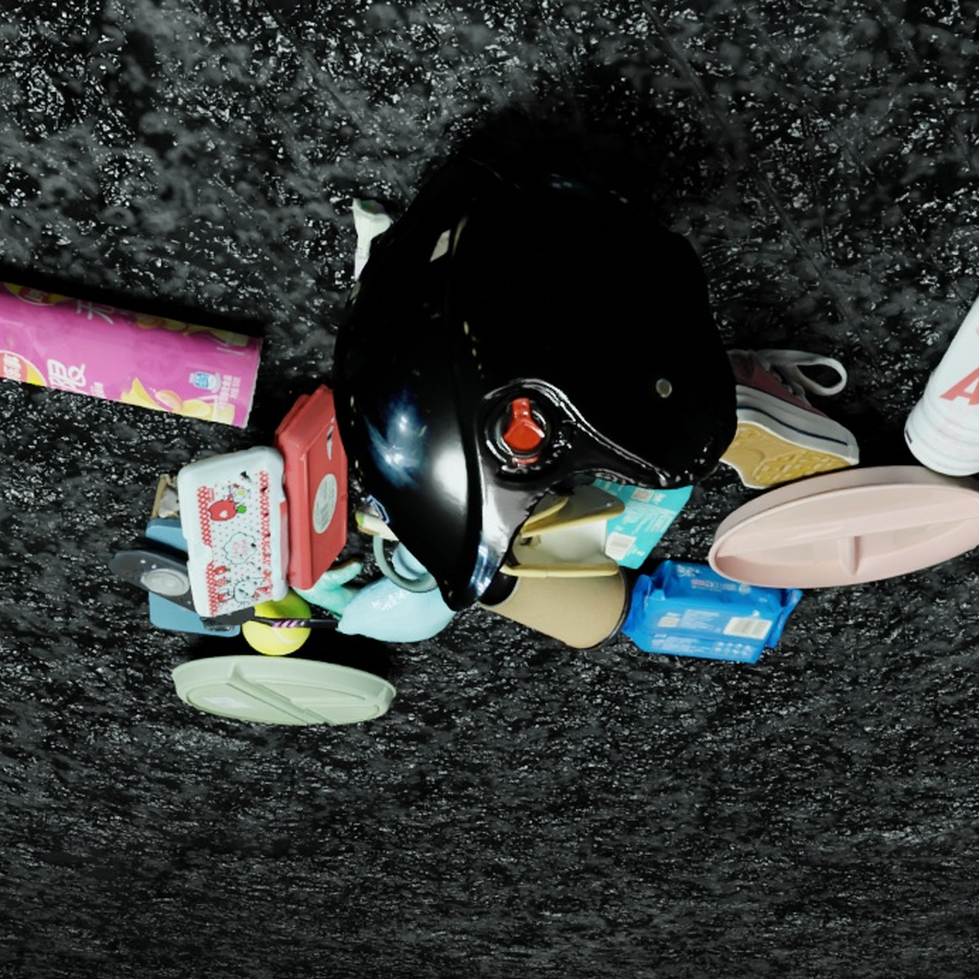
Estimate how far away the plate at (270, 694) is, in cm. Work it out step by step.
Opposite edges: (172, 679), (395, 694)
Real size across the view: about 22.9 cm
Size in pixels = sqrt((395 - 172)^2 + (694 - 679)^2) = 224 px
Focal length: about 1300 px
Depth = focal length * real size / size in pixels = 1300 * 22.9 / 224 = 132.9 cm
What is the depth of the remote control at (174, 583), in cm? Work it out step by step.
Opposite edges: (118, 549), (249, 619)
Real size across the view: about 12.8 cm
Size in pixels = sqrt((249 - 118)^2 + (619 - 549)^2) = 149 px
Depth = focal length * real size / size in pixels = 1300 * 12.8 / 149 = 111.7 cm
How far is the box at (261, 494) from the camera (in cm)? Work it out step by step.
Opposite edges: (329, 389), (200, 615)
Real size across the view: about 20.9 cm
Size in pixels = sqrt((329 - 200)^2 + (615 - 389)^2) = 260 px
Depth = focal length * real size / size in pixels = 1300 * 20.9 / 260 = 104.5 cm
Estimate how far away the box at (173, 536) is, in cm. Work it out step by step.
Opposite edges: (156, 491), (239, 630)
Real size across the view: about 14.5 cm
Size in pixels = sqrt((239 - 156)^2 + (630 - 491)^2) = 162 px
Depth = focal length * real size / size in pixels = 1300 * 14.5 / 162 = 116.4 cm
